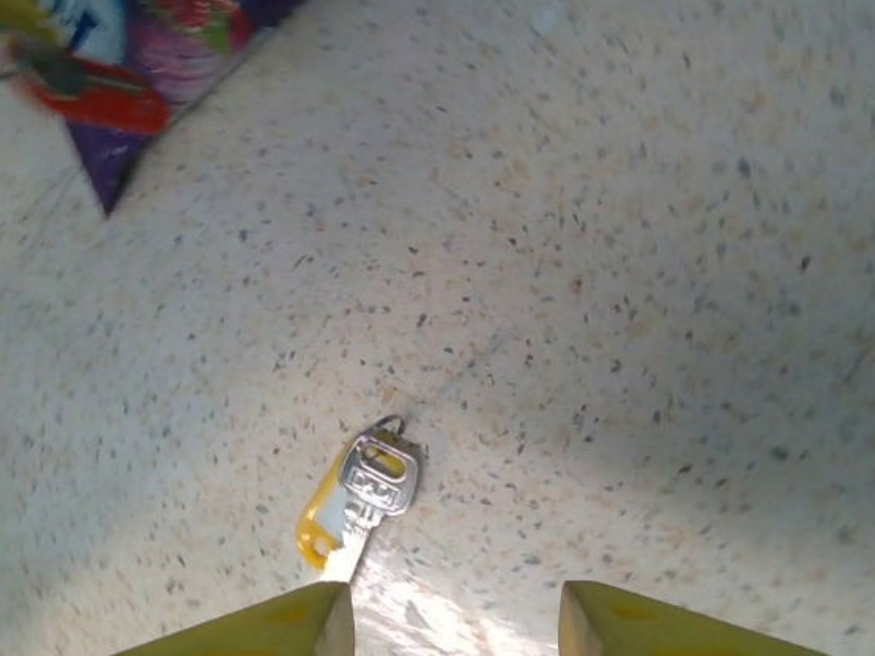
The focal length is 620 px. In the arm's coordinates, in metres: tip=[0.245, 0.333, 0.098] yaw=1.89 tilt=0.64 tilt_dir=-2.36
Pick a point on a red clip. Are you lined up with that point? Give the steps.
Red clip: at (98, 103)
Where the gripper would land if lowered straight down: (551, 536)
Gap right in the image ≈ -0.137 m
Gap up in the image ≈ 0.138 m
Image right, in the arm's axes = (cos(yaw), sin(yaw)) = (cos(1.89), sin(1.89)) = (-0.314, 0.949)
Image up, in the arm's axes = (-sin(yaw), cos(yaw)) = (-0.949, -0.314)
Move = gap right × image right + gap up × image up = -0.137 × (-0.314, 0.949) + 0.138 × (-0.949, -0.314) = (-0.088, -0.173) m
Target = tip + move = (0.245, 0.333) + (-0.088, -0.173) = (0.157, 0.160) m
Distance to move = √((-0.088)² + (-0.173)²) = 0.194 m
Lined up (within 0.02 m)? 0.194 ≥ 0.02, so no
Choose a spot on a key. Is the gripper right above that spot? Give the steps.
Key: at (369, 486)
Where the gripper would land if lowered straight down: (551, 536)
Gap right in the image ≈ -0.053 m
Gap up in the image ≈ 0.013 m
Image right, in the arm's axes = (cos(yaw), sin(yaw)) = (cos(1.89), sin(1.89)) = (-0.314, 0.949)
Image up, in the arm's axes = (-sin(yaw), cos(yaw)) = (-0.949, -0.314)
Move = gap right × image right + gap up × image up = -0.053 × (-0.314, 0.949) + 0.013 × (-0.949, -0.314) = (0.004, -0.054) m
Target = tip + move = (0.245, 0.333) + (0.004, -0.054) = (0.249, 0.279) m
Distance to move = √(0.004² + (-0.054)²) = 0.054 m
Lined up (within 0.02 m)? 0.054 ≥ 0.02, so no
